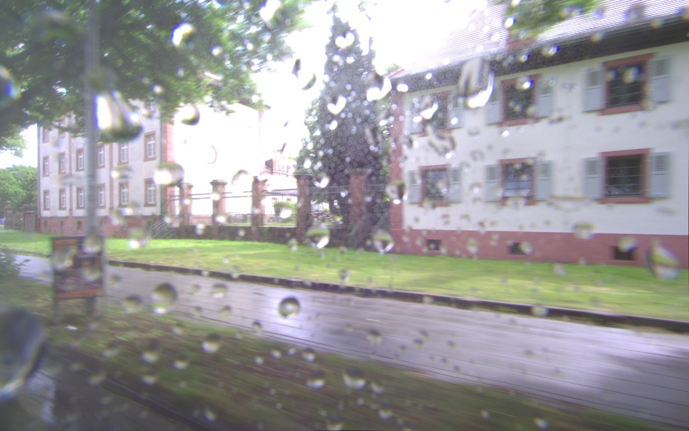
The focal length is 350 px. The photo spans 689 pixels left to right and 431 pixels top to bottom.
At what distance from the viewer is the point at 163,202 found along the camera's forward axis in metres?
25.4

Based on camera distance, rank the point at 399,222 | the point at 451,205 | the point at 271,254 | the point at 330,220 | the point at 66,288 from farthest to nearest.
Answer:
the point at 330,220
the point at 399,222
the point at 451,205
the point at 271,254
the point at 66,288

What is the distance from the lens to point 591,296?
5.70m

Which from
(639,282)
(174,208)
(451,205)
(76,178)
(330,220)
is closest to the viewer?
(639,282)

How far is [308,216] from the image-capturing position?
61.2ft

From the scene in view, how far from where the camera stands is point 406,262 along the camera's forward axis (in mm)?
10667

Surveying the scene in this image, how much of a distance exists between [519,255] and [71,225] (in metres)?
38.1

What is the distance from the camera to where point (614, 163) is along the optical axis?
14.6m

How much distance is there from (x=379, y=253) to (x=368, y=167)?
5011mm

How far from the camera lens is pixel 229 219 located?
2214cm

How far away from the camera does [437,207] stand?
1492 cm

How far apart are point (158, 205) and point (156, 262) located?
687 inches

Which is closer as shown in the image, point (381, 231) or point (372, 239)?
point (372, 239)

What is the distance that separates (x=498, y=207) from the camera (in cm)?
1366

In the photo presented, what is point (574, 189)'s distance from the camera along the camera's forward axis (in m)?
12.4

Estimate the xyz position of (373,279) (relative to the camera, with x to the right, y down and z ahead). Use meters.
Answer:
(0.58, 1.14, 7.30)

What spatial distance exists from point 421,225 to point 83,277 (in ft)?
40.7

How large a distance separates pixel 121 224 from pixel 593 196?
31.3 metres

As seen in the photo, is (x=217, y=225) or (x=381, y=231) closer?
(x=381, y=231)

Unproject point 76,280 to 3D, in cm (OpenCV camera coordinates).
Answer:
(-394, 83, 517)

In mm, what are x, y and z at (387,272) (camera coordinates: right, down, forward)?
(991, 1150, 8303)

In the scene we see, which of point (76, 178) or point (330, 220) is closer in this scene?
point (330, 220)

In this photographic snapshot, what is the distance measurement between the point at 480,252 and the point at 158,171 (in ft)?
75.4
